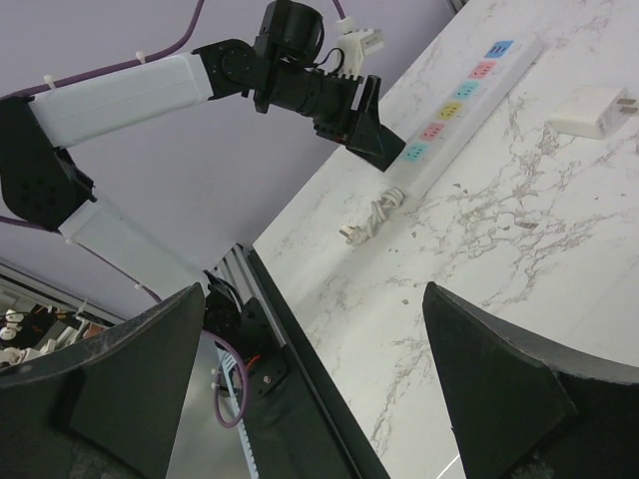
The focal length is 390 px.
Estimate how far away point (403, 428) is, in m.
0.409
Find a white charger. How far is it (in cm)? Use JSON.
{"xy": [595, 110], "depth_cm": 42.8}
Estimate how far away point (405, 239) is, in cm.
55.7
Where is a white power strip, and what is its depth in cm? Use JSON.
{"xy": [431, 150], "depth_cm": 58.8}
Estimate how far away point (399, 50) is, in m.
0.854
